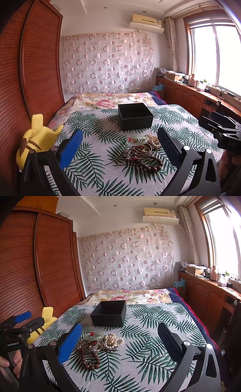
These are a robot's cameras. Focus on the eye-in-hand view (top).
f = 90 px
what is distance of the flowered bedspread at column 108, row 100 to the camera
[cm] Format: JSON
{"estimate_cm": 138.4}

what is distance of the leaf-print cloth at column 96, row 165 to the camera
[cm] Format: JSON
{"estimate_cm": 21.0}

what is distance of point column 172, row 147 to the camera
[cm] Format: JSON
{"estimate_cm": 7.1}

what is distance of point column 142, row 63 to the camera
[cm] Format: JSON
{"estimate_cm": 208.9}

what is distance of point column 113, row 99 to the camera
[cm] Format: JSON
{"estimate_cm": 142.3}

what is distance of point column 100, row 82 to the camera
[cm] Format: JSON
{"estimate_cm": 215.9}

